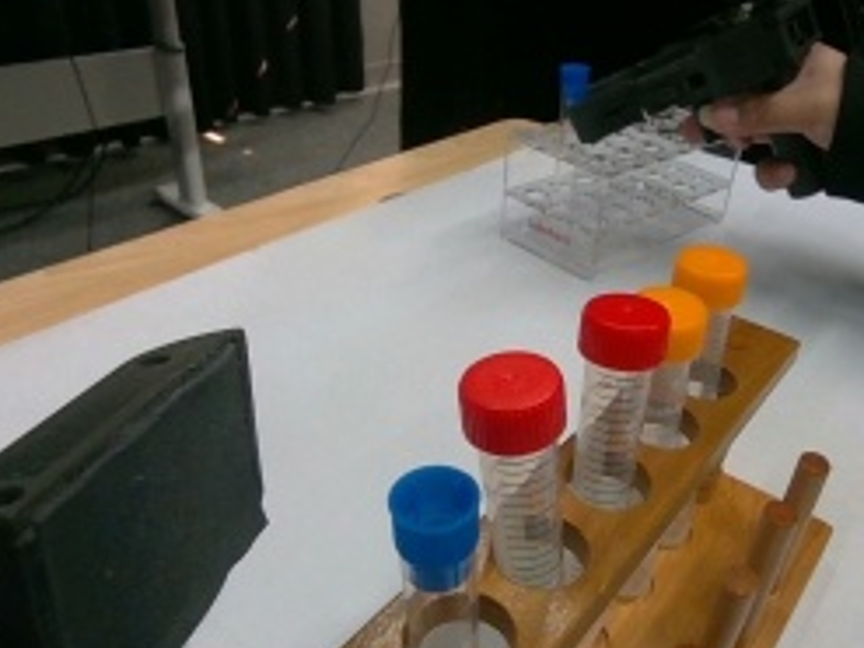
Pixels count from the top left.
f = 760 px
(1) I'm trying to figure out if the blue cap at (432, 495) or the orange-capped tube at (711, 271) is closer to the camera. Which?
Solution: the blue cap
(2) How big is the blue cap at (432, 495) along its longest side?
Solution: around 0.9 inches
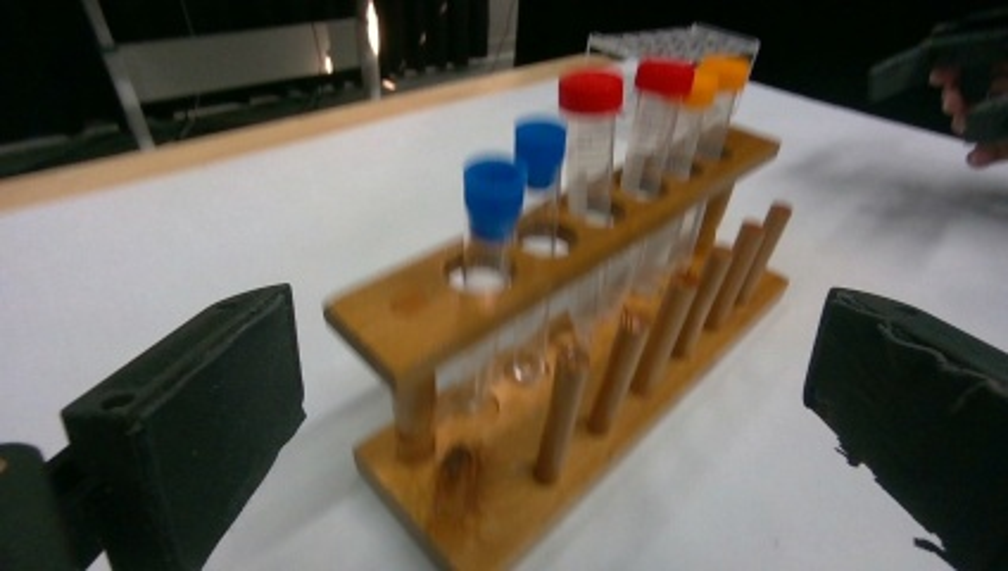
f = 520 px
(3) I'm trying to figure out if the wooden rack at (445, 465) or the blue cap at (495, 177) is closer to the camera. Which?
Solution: the blue cap
